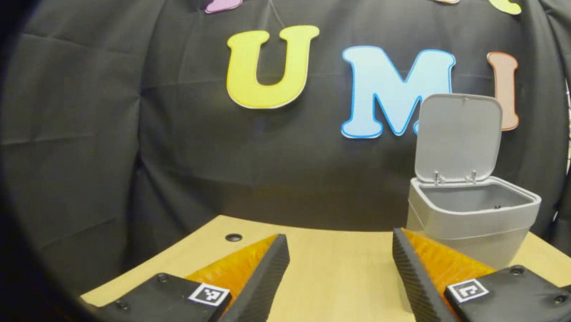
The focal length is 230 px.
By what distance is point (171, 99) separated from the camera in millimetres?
864

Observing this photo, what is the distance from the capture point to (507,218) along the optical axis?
20.1 centimetres

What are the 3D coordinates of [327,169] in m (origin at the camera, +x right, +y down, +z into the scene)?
(0.139, 0.033, 0.751)

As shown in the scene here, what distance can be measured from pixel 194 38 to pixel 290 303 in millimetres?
1076

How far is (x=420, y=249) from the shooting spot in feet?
0.35

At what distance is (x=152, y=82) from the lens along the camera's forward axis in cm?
88.2

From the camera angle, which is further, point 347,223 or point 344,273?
point 347,223

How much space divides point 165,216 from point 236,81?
798mm

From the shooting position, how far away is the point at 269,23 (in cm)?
70.5

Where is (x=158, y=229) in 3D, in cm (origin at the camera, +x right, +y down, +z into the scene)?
(-68.8, 41.8, 102.4)

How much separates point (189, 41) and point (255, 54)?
0.35m

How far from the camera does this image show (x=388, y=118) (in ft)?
2.15

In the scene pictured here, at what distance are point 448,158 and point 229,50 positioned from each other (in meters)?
0.83

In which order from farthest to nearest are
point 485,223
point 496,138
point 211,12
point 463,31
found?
point 211,12 → point 463,31 → point 496,138 → point 485,223

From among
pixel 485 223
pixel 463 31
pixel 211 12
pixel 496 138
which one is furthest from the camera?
pixel 211 12

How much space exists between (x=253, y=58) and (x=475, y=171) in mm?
796

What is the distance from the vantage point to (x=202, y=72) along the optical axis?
80.6 centimetres

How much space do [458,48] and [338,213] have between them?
2.632ft

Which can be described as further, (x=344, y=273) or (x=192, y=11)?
(x=192, y=11)

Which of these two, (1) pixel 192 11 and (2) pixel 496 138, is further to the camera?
(1) pixel 192 11

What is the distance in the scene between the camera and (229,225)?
0.82m

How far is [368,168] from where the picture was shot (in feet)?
2.35

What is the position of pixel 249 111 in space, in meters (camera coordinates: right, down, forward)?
(-0.130, -0.194, 0.781)
